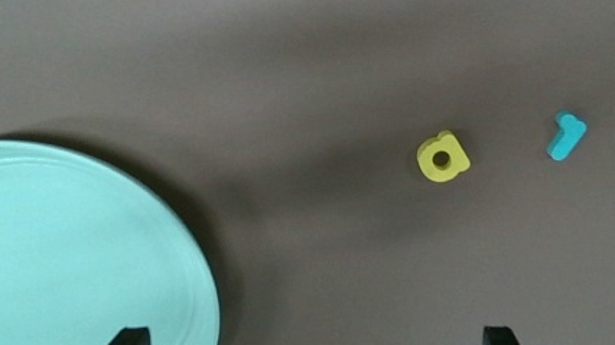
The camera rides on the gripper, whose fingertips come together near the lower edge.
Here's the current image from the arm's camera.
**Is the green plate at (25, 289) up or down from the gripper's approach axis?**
down

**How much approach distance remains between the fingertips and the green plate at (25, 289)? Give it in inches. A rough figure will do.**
~6 in

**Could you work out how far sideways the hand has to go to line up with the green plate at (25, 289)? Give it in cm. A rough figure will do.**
18 cm to the left

